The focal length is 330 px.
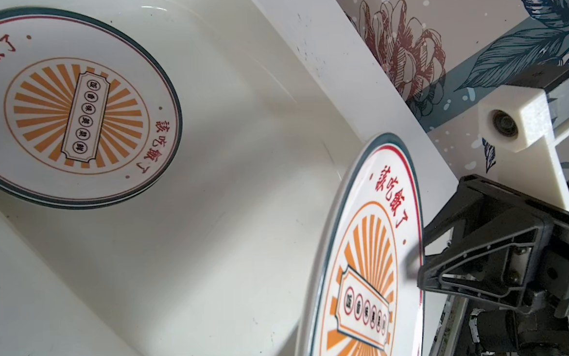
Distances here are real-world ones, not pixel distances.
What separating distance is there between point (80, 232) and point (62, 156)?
0.064 meters

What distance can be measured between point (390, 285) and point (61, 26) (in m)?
0.359

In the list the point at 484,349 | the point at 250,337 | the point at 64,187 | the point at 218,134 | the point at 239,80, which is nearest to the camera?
the point at 64,187

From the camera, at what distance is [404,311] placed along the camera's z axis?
0.676ft

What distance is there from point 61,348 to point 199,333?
0.110 metres

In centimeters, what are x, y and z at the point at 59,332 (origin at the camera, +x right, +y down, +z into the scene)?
(-18.0, 11.7, 26.3)

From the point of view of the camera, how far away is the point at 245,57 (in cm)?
41.9

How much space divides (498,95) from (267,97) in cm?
27.9

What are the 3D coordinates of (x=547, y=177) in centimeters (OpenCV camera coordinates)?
(17.2, 0.0, 20.9)

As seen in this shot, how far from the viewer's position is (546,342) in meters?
0.437

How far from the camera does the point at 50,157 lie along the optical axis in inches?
11.34

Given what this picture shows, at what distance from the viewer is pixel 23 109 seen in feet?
0.951

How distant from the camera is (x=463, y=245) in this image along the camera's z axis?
8.17 inches

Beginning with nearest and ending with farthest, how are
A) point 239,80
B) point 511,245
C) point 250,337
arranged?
point 511,245
point 250,337
point 239,80

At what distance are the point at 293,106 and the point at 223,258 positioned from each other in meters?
0.193

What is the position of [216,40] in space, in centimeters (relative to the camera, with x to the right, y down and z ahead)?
(-8.3, -15.9, 42.5)

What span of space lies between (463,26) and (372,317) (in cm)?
63.1

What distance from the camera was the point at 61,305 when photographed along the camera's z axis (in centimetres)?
27.0

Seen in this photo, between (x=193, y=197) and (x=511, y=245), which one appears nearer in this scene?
(x=511, y=245)

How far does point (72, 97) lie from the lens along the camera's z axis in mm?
313

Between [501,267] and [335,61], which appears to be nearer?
[501,267]

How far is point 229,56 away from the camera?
1.400 ft
